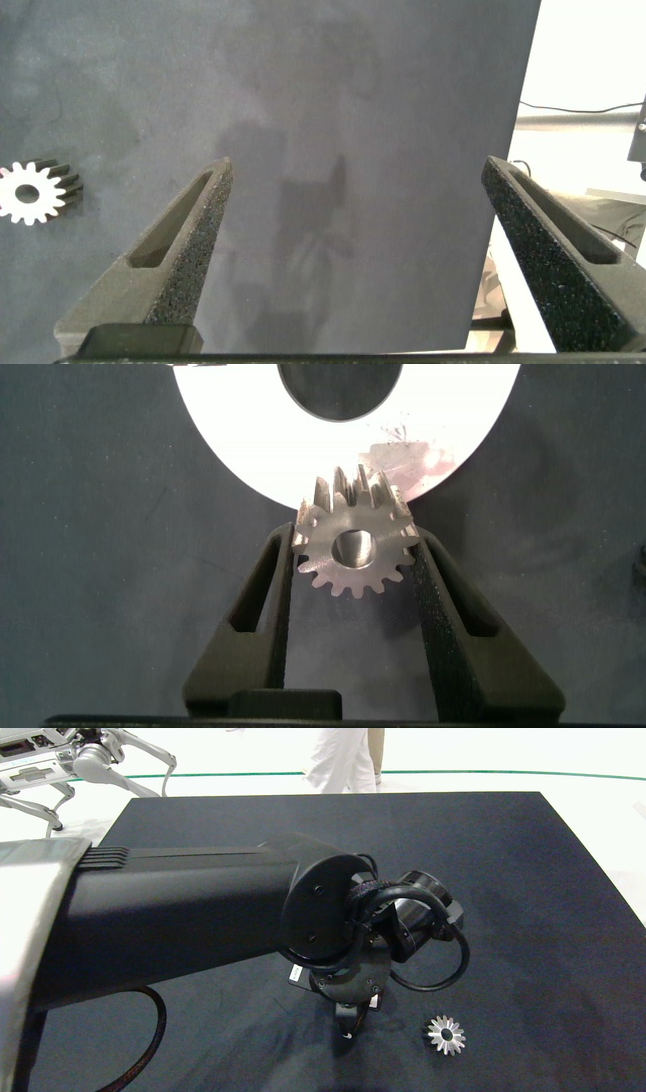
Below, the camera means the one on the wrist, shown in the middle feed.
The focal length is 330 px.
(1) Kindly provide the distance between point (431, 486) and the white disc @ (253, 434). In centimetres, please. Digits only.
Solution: 8
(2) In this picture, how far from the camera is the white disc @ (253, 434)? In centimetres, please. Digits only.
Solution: 14
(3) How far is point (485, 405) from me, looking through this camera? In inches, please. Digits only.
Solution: 5
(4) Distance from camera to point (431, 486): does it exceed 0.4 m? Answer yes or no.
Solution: no
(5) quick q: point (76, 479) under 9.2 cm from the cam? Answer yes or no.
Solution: no
